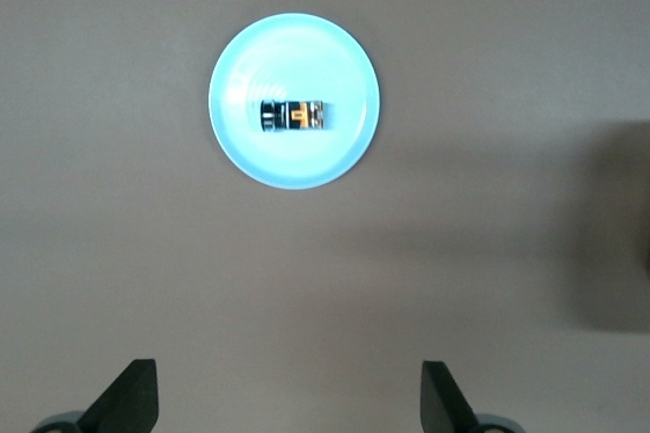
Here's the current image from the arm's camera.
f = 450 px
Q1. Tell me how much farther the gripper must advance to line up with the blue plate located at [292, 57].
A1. 34.1 centimetres.

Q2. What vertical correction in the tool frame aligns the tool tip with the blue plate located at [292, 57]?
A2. Up by 20.5 centimetres.

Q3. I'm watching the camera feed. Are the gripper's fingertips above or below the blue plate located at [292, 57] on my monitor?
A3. Below.

